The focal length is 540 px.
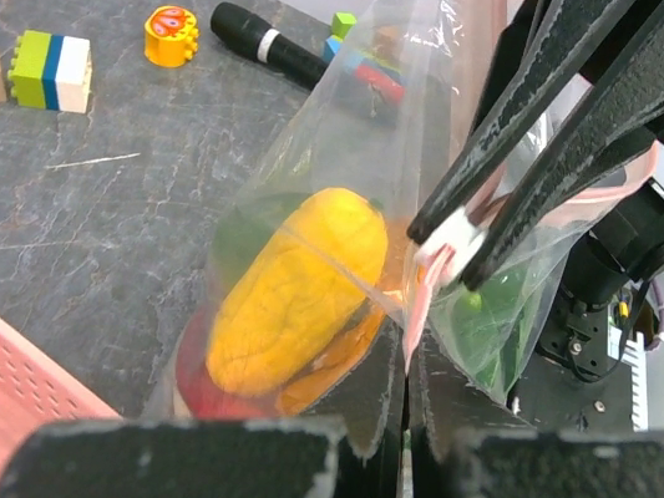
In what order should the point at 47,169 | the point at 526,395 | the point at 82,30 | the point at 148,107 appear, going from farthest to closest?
the point at 82,30
the point at 148,107
the point at 47,169
the point at 526,395

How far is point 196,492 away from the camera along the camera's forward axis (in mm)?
32

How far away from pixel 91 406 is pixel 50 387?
0.03 metres

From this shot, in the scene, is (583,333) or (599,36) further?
(583,333)

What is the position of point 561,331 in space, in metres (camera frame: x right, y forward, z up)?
(0.210, 0.467, -0.076)

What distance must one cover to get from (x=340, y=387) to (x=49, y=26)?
59.7 centimetres

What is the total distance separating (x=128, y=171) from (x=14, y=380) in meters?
0.21

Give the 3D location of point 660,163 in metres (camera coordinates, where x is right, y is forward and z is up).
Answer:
(0.262, 0.395, 0.069)

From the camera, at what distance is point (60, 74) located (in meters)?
0.48

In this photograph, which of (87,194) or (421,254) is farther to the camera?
(87,194)

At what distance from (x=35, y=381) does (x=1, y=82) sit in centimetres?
29.6

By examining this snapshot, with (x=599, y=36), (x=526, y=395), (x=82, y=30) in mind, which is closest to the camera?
(x=599, y=36)

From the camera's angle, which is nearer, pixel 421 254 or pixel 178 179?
pixel 421 254

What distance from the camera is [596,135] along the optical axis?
96 millimetres

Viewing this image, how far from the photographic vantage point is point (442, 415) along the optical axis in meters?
0.08

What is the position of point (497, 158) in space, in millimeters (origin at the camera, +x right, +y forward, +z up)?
(33, 103, 18)

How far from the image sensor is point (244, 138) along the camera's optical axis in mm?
539

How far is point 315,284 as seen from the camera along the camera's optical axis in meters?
0.21

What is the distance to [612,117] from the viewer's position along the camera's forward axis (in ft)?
0.31

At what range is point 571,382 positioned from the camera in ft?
1.46

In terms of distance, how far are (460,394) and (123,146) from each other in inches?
18.38

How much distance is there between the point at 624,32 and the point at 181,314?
36.2 cm

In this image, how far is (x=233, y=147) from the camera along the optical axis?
1.729 feet
